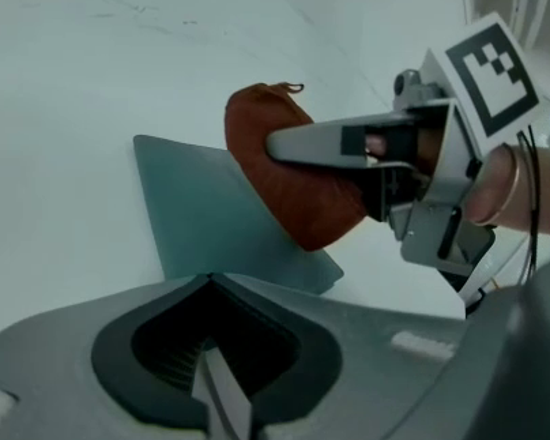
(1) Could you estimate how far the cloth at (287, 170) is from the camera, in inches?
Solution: Maybe 6.3 inches.
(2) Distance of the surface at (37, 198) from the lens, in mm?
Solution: Roughly 88 millimeters from the viewpoint.
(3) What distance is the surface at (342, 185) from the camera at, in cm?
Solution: The surface at (342, 185) sits about 15.6 centimeters away.
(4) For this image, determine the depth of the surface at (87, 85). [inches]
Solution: Roughly 7.7 inches.
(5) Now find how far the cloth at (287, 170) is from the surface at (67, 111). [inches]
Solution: Looks like 11.4 inches.
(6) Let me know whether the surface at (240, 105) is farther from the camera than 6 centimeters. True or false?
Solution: true
